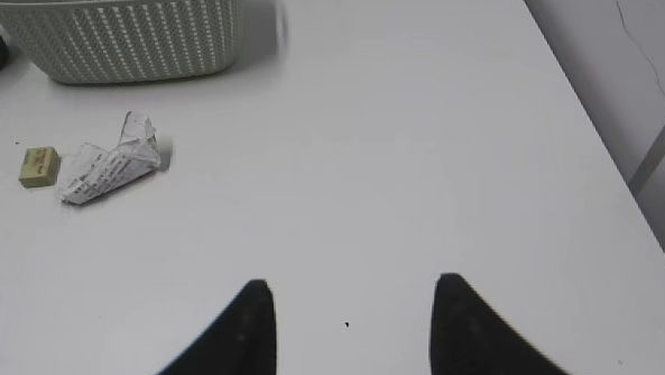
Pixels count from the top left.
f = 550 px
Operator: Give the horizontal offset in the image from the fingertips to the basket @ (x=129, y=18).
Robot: Left by 17.0 cm
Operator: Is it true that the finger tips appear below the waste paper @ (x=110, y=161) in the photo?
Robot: Yes
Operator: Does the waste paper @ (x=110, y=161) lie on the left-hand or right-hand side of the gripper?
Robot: Left
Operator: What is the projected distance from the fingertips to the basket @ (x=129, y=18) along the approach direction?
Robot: 36.0 cm
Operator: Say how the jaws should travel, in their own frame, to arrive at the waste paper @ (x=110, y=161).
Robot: Left by 17.8 cm, down by 6.8 cm, forward by 29.6 cm
